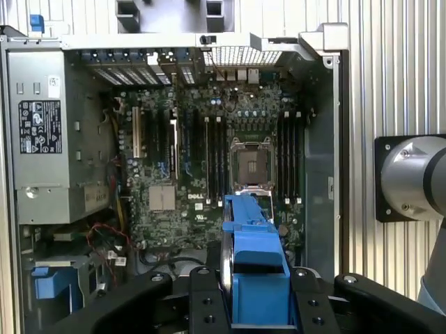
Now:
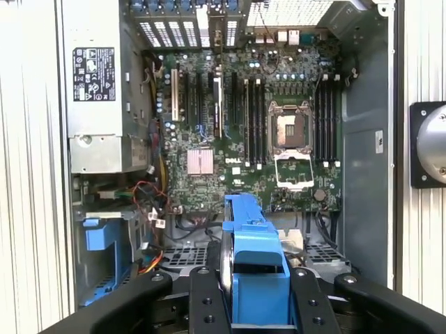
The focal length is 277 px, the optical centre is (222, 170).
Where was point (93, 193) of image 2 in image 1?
[47, 238]
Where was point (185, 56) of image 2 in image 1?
[147, 93]
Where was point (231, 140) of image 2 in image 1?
[193, 177]
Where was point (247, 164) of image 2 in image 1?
[208, 201]
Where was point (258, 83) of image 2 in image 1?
[218, 120]
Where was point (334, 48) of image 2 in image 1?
[296, 84]
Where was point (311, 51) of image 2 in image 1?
[273, 87]
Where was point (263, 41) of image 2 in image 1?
[223, 79]
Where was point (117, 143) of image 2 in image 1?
[64, 195]
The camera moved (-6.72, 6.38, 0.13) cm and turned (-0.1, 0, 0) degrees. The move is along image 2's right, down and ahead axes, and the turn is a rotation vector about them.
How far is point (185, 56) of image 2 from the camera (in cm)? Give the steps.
Match in image 1: (147, 93)
Lens distortion: small
With the camera's turn undone = (147, 93) rotated by (0.1, 0, 0) degrees = (147, 92)
Shift in x = 147 − 185 = -38 px
Pixels from centre = 147 − 222 = -75 px
Depth = (focal length × move right − pixels from centre × move ahead) / shift = (277 × (-6.72) − (-75) × 0.13) / (-38) = (-1861.44 − (-9.75)) / (-38) = -1851.69 / (-38) = 48.7 cm
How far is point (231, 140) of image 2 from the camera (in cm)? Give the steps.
Match in image 1: (193, 177)
Lens distortion: small
With the camera's turn undone = (193, 177) rotated by (0.1, 0, 0) degrees = (193, 177)
Shift in x = 193 − 231 = -38 px
Pixels from centre = 193 − 222 = -29 px
Depth = (focal length × move right − pixels from centre × move ahead) / shift = (277 × (-6.72) − (-29) × 0.13) / (-38) = (-1861.44 − (-3.77)) / (-38) = -1857.67 / (-38) = 48.9 cm
